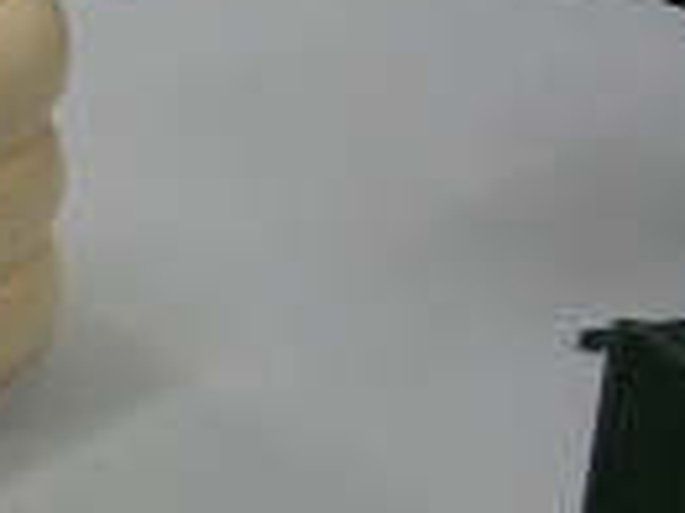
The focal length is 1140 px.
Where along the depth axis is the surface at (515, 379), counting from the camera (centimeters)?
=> That's 33.3 cm.
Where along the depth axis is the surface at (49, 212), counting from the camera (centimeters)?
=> That's 27.4 cm.
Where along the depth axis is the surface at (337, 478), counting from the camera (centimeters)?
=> That's 28.2 cm.
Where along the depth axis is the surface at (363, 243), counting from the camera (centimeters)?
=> That's 38.5 cm.
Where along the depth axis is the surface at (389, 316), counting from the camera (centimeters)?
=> That's 35.0 cm.
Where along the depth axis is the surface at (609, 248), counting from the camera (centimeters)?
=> That's 40.8 cm.
